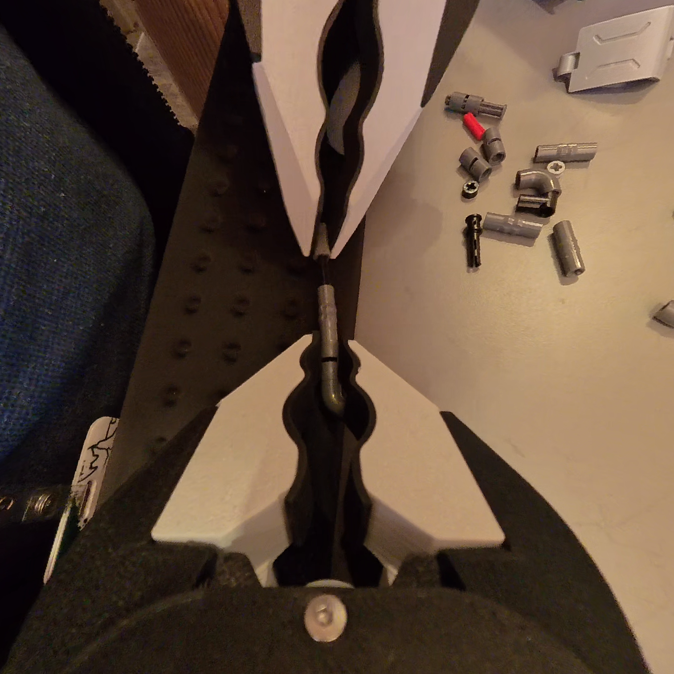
distance from the longer grey connector at column 328, row 318 to the red peg at column 474, row 125 is roughly 13.2 centimetres
distance from pixel column 57, row 492 to the black studded plate at column 226, row 239 is roughly 12.9 centimetres
distance from pixel column 95, row 316 to pixel column 547, row 254 is roughly 19.8 centimetres
distance from pixel column 319, row 459 to pixel column 357, row 265 is roughly 9.1 centimetres
distance from pixel column 145, row 349 to pixel column 602, row 133 is roughly 23.6 centimetres
Relative to the longer grey connector at column 328, row 318, the red peg at column 474, row 125 is further back by 5.2 centimetres.
